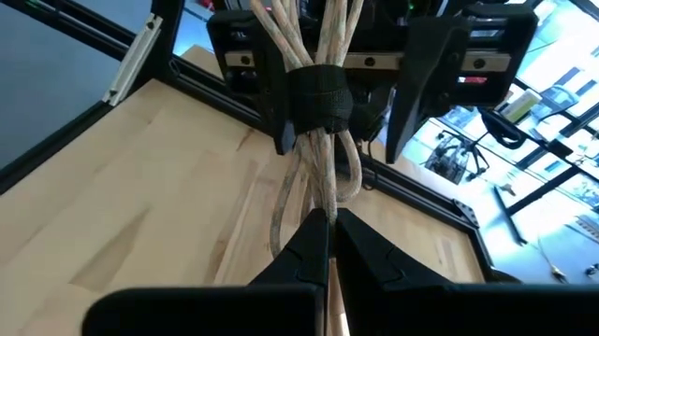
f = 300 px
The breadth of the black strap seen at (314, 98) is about 2.2 centimeters.
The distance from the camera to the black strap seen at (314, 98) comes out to 9.9 centimeters.
